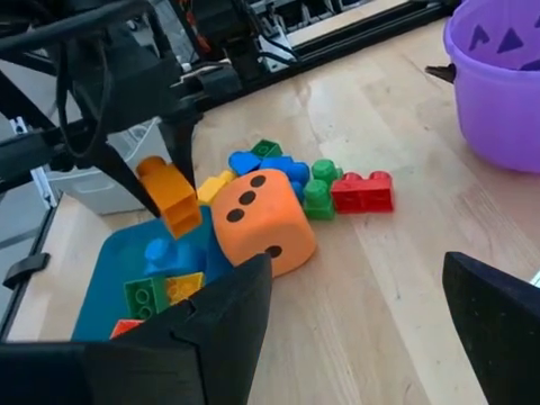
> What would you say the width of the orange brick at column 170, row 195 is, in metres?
0.032
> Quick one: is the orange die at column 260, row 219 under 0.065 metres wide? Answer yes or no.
no
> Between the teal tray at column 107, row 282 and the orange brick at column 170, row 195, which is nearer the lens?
orange brick
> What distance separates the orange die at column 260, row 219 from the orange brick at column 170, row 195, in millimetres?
77
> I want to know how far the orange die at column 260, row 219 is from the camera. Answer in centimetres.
31.9
